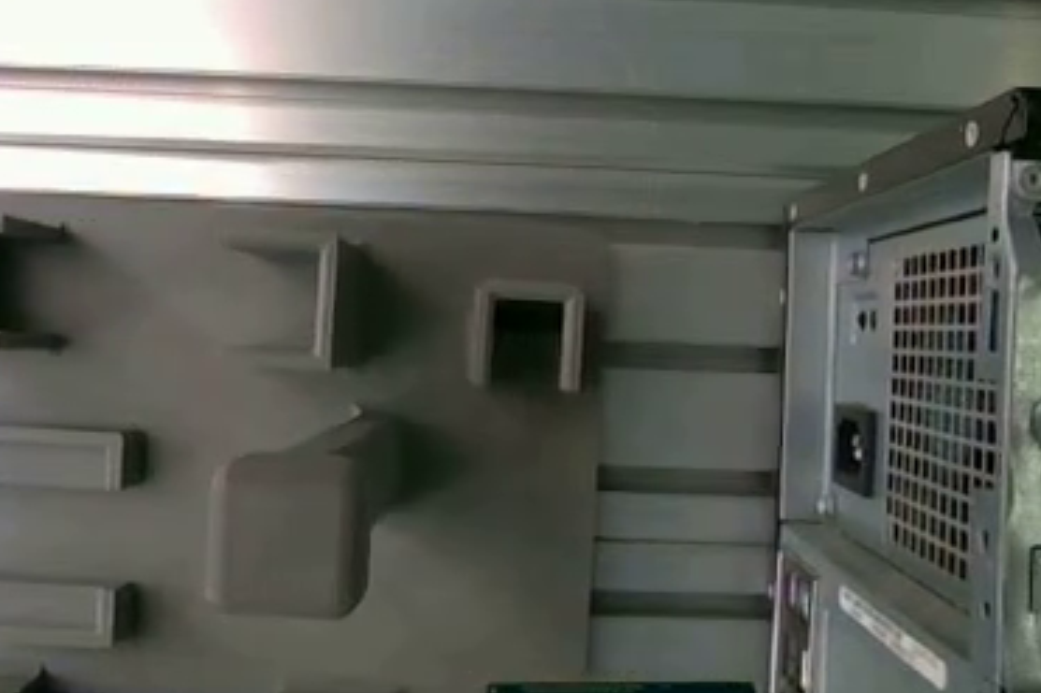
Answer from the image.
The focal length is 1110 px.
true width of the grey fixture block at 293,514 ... 1.2 inches
